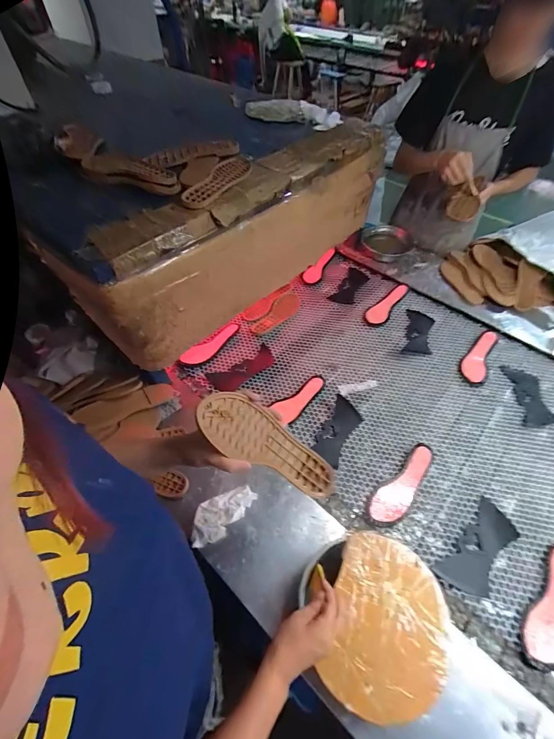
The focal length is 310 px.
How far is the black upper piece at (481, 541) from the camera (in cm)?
65.4
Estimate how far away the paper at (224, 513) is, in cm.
65.0
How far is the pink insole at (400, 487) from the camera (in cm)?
72.6
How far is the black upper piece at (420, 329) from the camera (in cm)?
103.8
